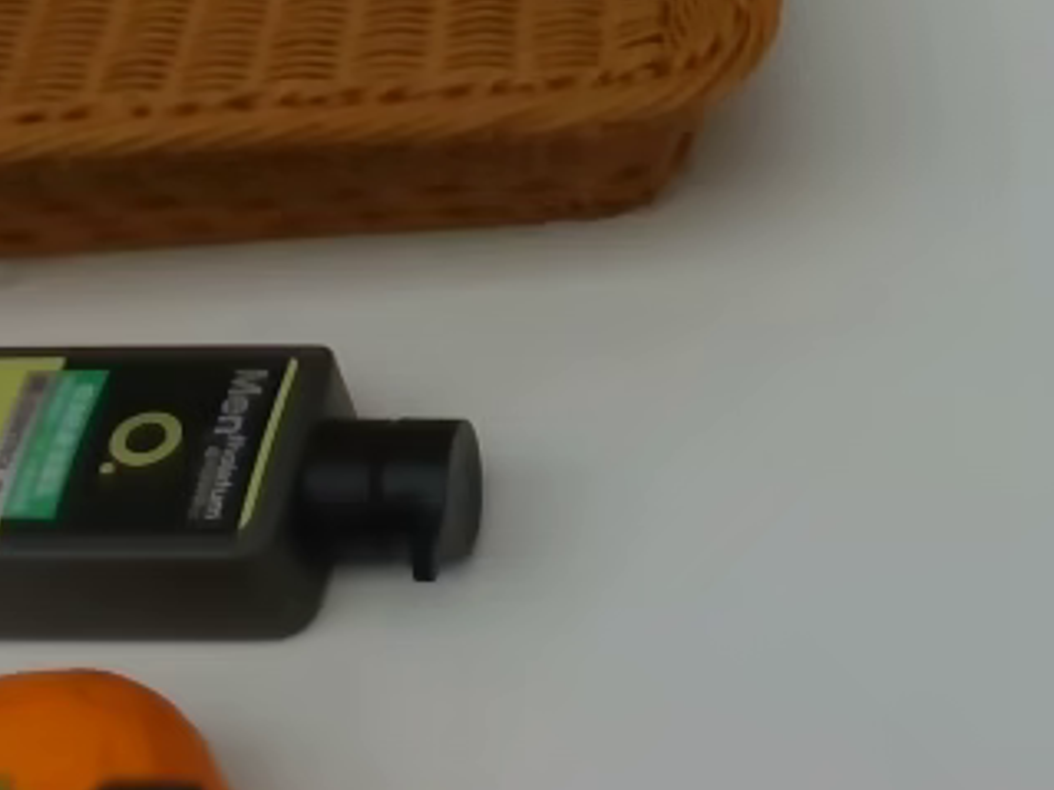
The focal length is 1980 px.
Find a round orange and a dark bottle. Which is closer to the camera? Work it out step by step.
Round orange: pixel (4, 755), depth: about 37.0 cm
Dark bottle: pixel (41, 494), depth: about 42.9 cm
Depths: 37.0 < 42.9
Closer: round orange
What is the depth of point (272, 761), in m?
0.43
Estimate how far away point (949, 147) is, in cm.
55.1
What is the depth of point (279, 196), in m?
0.51
